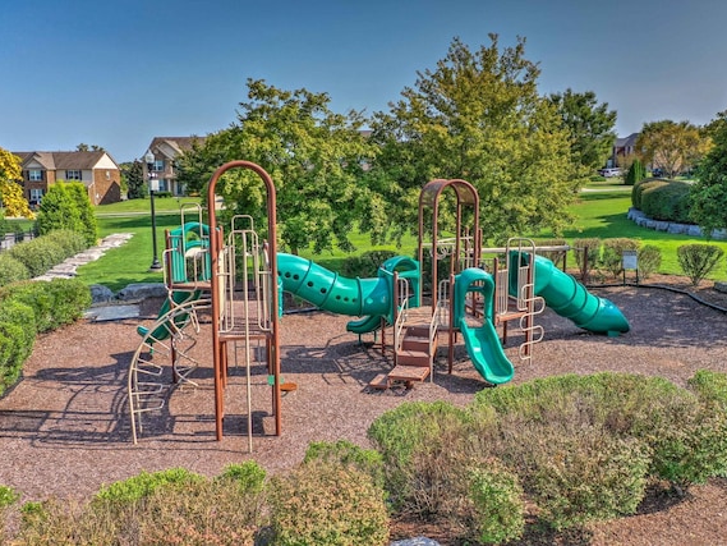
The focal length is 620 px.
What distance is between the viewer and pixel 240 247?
15270 mm

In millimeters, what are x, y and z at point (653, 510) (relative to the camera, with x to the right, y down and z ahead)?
(2669, 2187, 5718)

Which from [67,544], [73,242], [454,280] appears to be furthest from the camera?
[73,242]

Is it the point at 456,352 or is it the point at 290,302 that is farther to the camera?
the point at 290,302

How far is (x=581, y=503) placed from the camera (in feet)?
16.4

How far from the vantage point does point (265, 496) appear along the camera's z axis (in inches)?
207

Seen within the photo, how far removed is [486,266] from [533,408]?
6.31m

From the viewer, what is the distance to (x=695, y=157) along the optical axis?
51.3 metres

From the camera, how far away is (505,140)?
15.5 m

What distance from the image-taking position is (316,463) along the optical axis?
5507 mm

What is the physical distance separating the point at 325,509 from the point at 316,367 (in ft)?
21.3

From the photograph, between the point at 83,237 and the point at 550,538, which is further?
the point at 83,237

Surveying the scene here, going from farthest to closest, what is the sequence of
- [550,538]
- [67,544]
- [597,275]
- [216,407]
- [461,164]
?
[597,275]
[461,164]
[216,407]
[550,538]
[67,544]

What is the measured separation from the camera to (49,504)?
4.94m

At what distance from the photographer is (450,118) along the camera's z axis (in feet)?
52.1

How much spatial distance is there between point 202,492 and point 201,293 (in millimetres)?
5412

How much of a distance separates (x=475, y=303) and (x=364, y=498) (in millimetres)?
7124

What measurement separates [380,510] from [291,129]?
11066mm

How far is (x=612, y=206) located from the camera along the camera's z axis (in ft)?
137

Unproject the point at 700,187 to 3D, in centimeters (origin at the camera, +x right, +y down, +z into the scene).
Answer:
(802, -204, 1478)

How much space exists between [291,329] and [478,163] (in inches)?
241

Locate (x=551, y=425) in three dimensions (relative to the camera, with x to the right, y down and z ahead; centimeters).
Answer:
(192, 155, 635)
